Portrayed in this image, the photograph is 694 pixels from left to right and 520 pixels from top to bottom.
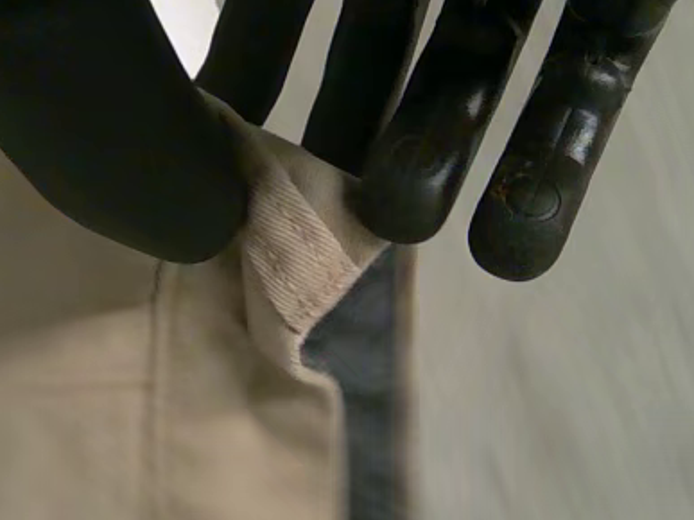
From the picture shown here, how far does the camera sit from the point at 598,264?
580 millimetres

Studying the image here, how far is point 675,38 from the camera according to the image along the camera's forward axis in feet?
1.853

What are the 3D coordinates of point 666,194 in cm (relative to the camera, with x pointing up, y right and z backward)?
(5.1, 24.7, -56.5)

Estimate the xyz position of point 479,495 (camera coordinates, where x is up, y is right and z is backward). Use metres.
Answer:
(-0.200, 0.111, -0.606)

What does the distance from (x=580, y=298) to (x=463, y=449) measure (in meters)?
0.160

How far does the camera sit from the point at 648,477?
1.854 ft

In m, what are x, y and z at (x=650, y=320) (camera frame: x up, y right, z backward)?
(-0.047, 0.235, -0.566)

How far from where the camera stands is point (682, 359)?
55.9 centimetres

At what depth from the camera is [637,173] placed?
572 mm

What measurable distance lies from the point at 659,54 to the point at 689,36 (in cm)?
2.4

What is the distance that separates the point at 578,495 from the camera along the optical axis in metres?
0.581

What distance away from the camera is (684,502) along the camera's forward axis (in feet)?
1.826

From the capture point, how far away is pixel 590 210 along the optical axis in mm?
582

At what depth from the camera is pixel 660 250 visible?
56.5 centimetres
